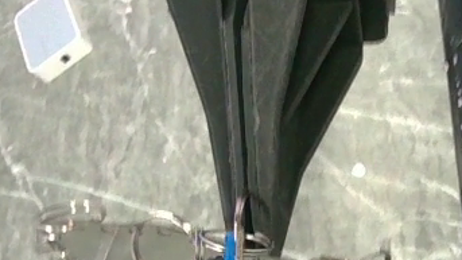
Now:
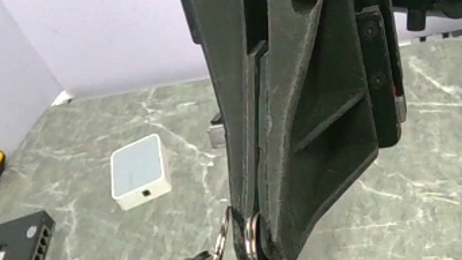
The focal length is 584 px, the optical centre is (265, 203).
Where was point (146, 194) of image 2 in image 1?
[65, 60]
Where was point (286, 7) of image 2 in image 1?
moved
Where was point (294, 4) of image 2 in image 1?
moved
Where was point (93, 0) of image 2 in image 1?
out of view
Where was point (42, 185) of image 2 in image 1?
out of view
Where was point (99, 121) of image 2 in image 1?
out of view
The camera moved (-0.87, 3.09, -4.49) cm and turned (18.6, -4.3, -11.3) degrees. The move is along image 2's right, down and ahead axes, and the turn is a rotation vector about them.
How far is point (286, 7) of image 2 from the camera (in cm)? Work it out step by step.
Match in image 1: it moved, so can't triangulate
Depth by eye ≈ 16.9 cm
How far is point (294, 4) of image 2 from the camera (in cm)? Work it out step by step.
Match in image 1: it moved, so can't triangulate
Depth by eye ≈ 17.1 cm
